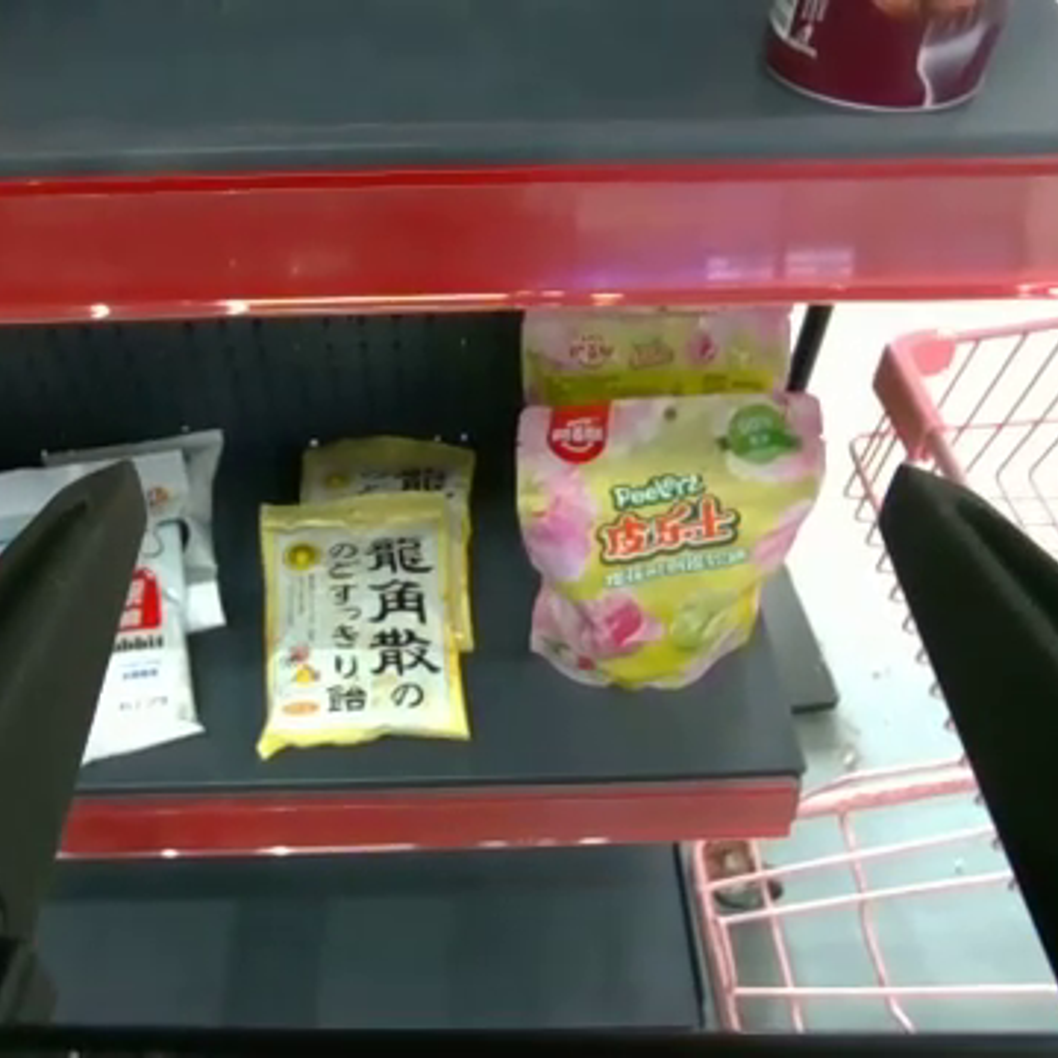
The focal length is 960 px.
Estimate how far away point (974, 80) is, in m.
0.335
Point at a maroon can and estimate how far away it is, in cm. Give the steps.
Location: (865, 54)
Edge pixels: (768, 55), (988, 55)
Apparent size = 988 − 768 = 220 px
Physical size ≈ 7.3 cm
Distance = focal length × physical size ÷ apparent size = 960 × 7.3 ÷ 220 = 31.9 cm
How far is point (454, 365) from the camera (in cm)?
73.6
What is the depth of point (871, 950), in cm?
106.3
